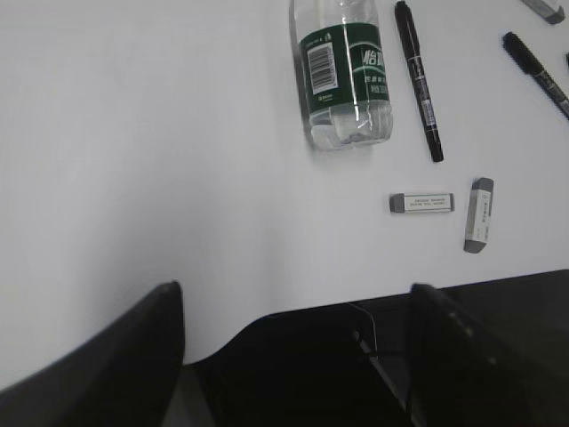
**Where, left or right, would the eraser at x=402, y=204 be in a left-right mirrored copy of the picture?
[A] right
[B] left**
B

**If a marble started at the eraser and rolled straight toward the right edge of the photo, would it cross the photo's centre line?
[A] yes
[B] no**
B

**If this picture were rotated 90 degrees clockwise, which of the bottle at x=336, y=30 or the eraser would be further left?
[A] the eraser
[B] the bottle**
A

